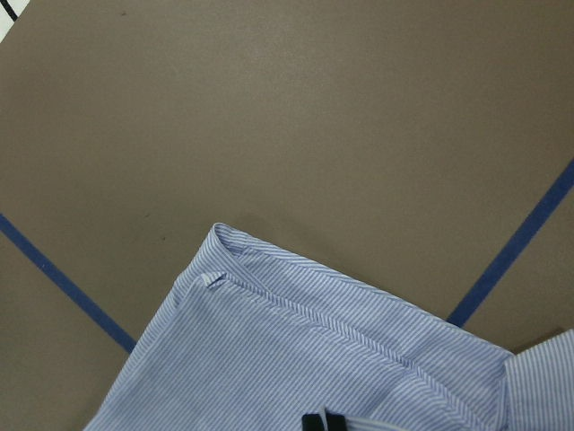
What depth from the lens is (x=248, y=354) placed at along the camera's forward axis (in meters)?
0.275

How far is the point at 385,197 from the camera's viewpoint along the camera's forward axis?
0.267m

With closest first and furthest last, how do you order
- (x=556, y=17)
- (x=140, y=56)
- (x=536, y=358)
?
1. (x=536, y=358)
2. (x=556, y=17)
3. (x=140, y=56)

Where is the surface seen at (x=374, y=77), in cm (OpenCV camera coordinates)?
(5.7, -9.0, 27.2)

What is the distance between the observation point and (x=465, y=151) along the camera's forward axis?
0.259m

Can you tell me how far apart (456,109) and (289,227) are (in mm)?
130

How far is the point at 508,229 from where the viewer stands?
0.821 feet

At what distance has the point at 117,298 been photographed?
0.298 meters

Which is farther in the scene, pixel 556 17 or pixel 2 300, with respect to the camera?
pixel 2 300

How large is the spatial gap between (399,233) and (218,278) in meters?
0.124

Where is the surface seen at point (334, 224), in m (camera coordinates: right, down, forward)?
(0.031, 0.006, 0.272)

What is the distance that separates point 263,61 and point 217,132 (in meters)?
0.060

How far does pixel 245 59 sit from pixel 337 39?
6.7 cm

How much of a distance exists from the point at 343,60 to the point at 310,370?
20.5cm

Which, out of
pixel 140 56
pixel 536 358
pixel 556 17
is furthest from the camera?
pixel 140 56

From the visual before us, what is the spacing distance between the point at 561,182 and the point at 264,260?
190mm

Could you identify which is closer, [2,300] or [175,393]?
[175,393]

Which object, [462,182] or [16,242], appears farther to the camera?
[16,242]

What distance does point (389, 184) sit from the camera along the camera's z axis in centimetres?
26.7

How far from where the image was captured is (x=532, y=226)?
24.9 centimetres

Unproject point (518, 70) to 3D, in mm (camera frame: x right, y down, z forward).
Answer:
(145, -91, 261)

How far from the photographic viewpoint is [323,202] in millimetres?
275

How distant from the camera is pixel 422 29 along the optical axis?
27.3 cm
